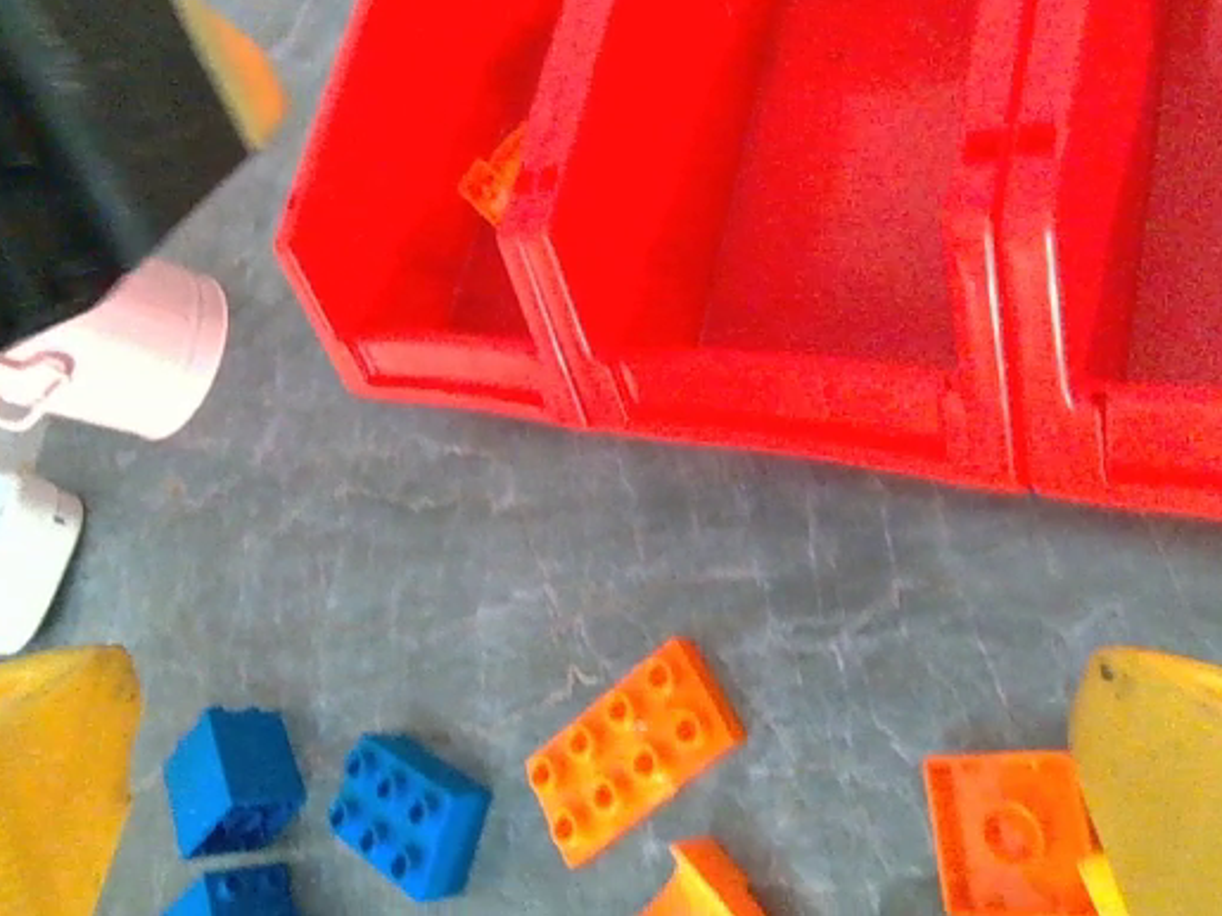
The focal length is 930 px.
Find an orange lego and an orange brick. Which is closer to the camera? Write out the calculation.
Orange lego: pixel (660, 724), depth ≈ 25.2 cm
Orange brick: pixel (708, 886), depth ≈ 22.4 cm
Comparison: 22.4 < 25.2
Closer: orange brick
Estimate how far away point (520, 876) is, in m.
0.28
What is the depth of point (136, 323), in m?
0.44
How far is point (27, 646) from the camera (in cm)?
49.5
